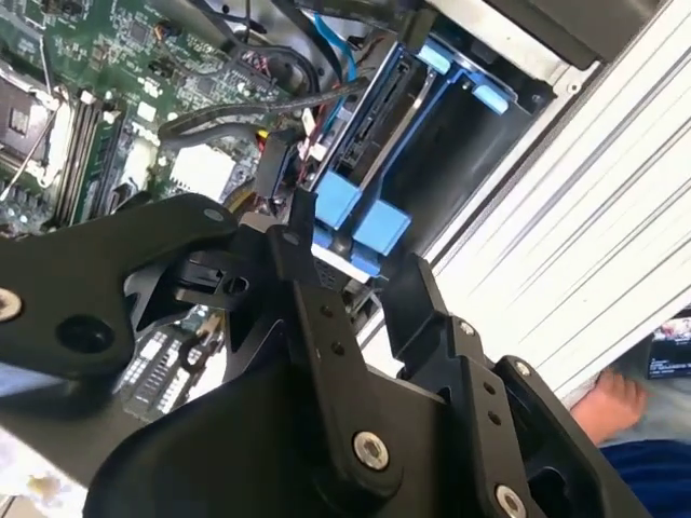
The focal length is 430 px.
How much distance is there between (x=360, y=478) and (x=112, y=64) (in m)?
0.379

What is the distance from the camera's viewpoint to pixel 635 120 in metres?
0.318

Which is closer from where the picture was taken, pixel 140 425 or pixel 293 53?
pixel 140 425

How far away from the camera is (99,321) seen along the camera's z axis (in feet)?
0.225

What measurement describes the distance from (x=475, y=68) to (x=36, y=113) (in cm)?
36.6

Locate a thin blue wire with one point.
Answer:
(351, 68)

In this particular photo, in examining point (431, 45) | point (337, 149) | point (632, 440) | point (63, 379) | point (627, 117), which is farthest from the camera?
point (632, 440)

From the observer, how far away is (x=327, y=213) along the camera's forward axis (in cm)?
22.4

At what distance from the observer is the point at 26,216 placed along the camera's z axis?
0.408 meters

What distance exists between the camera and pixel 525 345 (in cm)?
43.8

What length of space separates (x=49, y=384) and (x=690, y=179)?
0.425m

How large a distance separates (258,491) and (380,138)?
6.89 inches

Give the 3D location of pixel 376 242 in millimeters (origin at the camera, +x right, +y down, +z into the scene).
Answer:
(17, -8, 229)

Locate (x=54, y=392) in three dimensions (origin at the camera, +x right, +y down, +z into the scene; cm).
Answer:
(-4.2, 2.0, 6.2)

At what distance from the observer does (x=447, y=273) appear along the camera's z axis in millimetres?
412

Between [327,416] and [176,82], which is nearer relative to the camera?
[327,416]

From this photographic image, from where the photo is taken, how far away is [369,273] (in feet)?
0.783

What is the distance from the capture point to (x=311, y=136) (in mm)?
286
